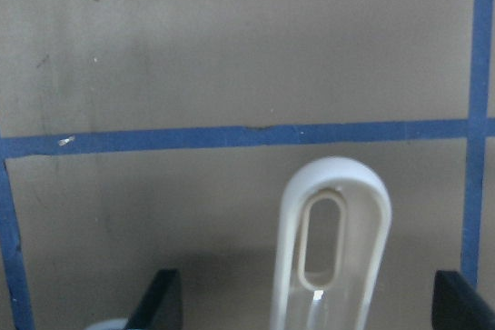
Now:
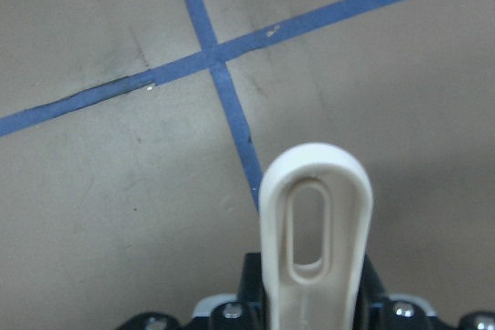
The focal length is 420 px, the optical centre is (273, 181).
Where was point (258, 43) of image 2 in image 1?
[47, 149]
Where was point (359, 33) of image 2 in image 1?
[161, 168]
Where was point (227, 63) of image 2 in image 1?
[7, 161]
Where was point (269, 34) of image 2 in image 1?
[61, 142]
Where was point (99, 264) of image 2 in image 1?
out of view
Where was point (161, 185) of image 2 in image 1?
out of view
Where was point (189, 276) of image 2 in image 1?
out of view
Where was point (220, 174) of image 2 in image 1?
out of view
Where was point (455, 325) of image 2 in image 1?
out of view
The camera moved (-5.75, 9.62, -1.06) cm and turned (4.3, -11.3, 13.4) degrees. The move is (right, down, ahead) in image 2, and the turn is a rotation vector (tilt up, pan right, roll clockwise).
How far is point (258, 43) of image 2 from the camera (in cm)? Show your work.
Same point in image 1: (47, 149)
Lens distortion: small
Corrected for the turn = (47, 149) rotated by (-4.3, 11.3, -13.4) degrees = (146, 222)
Shift in y = 222 - 43 = 179 px
Pixels from centre = 222 - 181 = 41 px
Depth = (focal length × move down - pixels from centre × move ahead) / shift = (420 × 9.62 - 41 × (-1.06)) / 179 = (4040.4 - (-43.46)) / 179 = 4083.86 / 179 = 22.8 cm
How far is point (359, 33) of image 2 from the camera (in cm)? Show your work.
Same point in image 1: (161, 168)
Lens distortion: small
Corrected for the turn = (161, 168) rotated by (-4.3, 11.3, -13.4) degrees = (249, 215)
Shift in y = 215 - 33 = 182 px
Pixels from centre = 215 - 181 = 34 px
Depth = (focal length × move down - pixels from centre × move ahead) / shift = (420 × 9.62 - 34 × (-1.06)) / 182 = (4040.4 - (-36.04)) / 182 = 4076.44 / 182 = 22.4 cm
